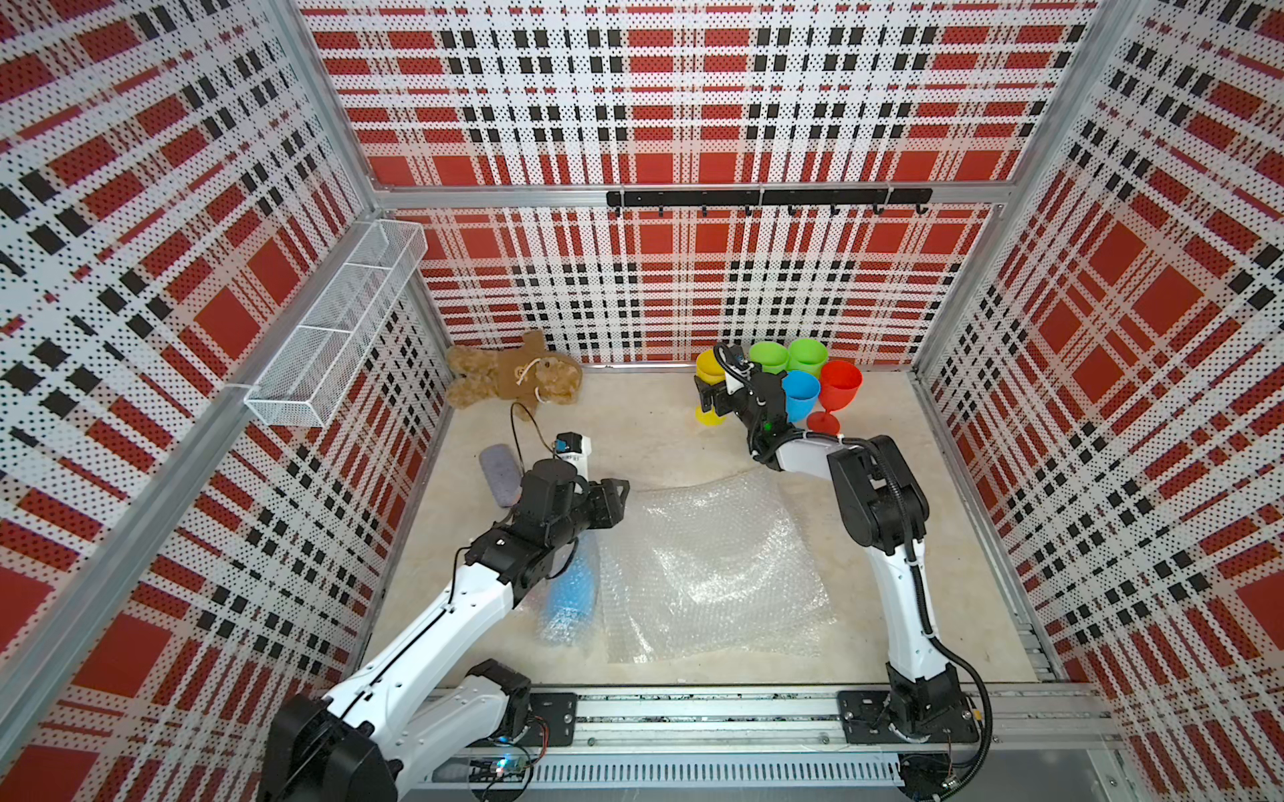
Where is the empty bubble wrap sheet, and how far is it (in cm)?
(721, 567), 86.9 cm
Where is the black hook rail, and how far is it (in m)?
(791, 198), 0.900 m
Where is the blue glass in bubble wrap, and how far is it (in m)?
(570, 599), 0.787 m
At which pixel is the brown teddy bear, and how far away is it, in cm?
(527, 375), 111.4 cm
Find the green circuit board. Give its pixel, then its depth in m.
(505, 766), 0.709 m
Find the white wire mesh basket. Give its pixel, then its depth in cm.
(295, 383), 69.7 cm
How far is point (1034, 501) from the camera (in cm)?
89.9
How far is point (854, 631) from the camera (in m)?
0.847
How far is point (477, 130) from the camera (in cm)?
83.9
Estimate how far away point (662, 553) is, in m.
0.874
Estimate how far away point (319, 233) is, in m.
0.796
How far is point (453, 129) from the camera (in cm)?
83.5
